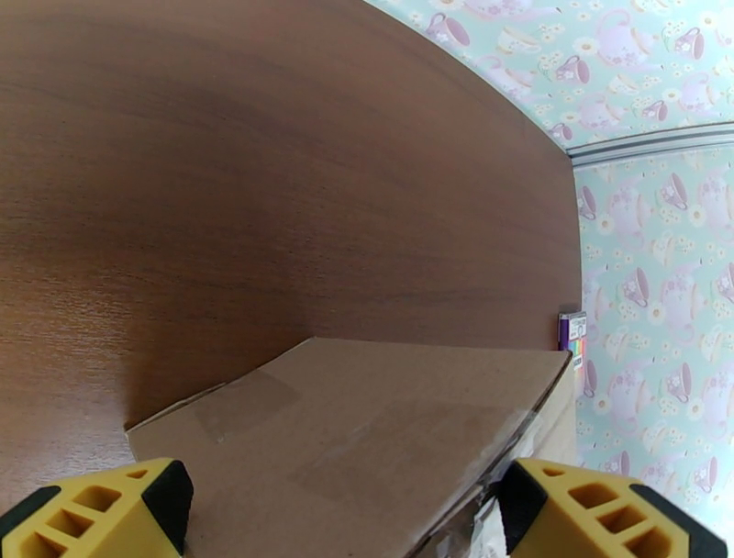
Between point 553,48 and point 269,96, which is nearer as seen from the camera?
point 269,96

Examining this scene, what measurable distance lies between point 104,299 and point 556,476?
20.2 cm

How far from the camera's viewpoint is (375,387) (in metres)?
0.152

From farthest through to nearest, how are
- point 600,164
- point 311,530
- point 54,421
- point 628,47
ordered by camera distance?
point 600,164
point 628,47
point 54,421
point 311,530

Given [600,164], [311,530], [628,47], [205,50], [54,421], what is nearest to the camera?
[311,530]

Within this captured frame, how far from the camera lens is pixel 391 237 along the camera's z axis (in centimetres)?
28.6

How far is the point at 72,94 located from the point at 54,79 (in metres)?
0.019

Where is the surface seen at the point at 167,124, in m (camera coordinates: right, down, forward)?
(-0.102, -0.094, 0.187)

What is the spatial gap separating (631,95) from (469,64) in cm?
26.9

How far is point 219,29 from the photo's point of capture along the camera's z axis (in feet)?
0.664

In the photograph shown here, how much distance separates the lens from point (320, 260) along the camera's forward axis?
0.248 metres

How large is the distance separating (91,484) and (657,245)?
745 millimetres

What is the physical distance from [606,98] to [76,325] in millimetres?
665

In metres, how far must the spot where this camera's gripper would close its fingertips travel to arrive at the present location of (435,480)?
0.020

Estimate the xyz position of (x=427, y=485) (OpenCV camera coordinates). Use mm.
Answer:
(20, 48, 86)

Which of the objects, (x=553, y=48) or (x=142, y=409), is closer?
(x=142, y=409)

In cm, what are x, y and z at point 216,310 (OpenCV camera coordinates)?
(-7.2, 1.2, 20.5)

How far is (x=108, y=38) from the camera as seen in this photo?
0.517ft

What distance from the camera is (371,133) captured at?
0.913ft

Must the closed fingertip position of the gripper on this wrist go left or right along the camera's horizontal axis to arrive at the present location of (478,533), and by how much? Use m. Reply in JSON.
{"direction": "right", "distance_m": 0.032}

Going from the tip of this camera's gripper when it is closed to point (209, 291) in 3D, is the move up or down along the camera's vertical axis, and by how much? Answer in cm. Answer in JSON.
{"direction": "up", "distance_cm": 4.7}

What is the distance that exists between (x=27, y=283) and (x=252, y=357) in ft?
0.450

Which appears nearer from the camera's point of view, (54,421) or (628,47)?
(54,421)

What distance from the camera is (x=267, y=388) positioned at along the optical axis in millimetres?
183

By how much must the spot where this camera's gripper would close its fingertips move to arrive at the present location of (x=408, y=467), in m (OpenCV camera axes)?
(0.014, -0.001, 0.005)

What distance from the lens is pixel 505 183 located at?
15.66 inches

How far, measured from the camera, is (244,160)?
0.712ft
